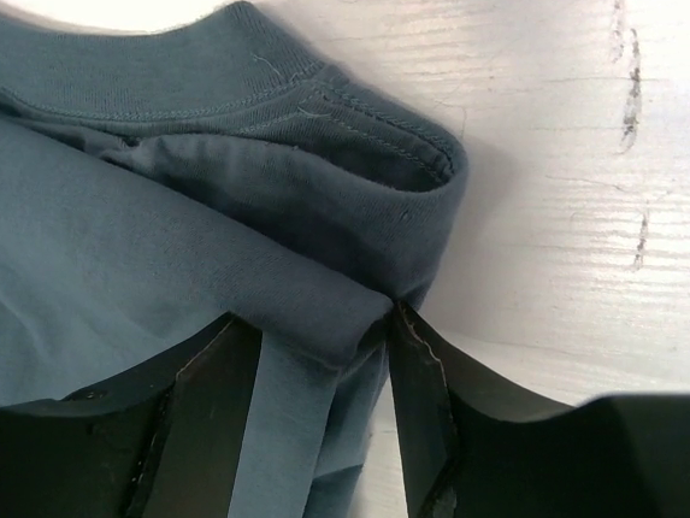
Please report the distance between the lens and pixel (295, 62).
121 millimeters
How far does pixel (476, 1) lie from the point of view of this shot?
106 millimeters
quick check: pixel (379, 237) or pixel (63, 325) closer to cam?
pixel (379, 237)
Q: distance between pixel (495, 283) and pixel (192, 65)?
105 millimeters
